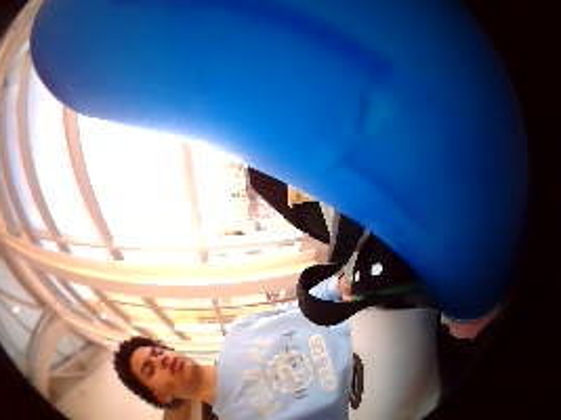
> Say whether the spot at (291, 332) sits closer to the lens than the spot at (246, 322) does.
[a] Yes [b] No
a
> Is the spot at (188, 292) farther from the camera than the spot at (339, 295)?
[a] No [b] Yes
b
> How far would I have to move to get from the spot at (246, 322) to the spot at (225, 290) in a straight line?
[a] 0.912 m [b] 4.232 m [c] 9.116 m [d] 1.965 m
a
> Give the 3D distance separating the spot at (295, 316) and the spot at (339, 295).
[a] 0.073 m [b] 0.142 m [c] 0.275 m [d] 0.038 m
b
> I need to know: is the spot at (295, 316) over 0.7 m from the camera?
[a] Yes [b] No
b
> what depth is the spot at (225, 290) at
[a] 2.508 m [b] 0.332 m [c] 1.279 m [d] 0.652 m
c
> The spot at (236, 330) is how far from the camera?
[a] 1.142 m [b] 0.300 m [c] 0.732 m [d] 0.469 m
d
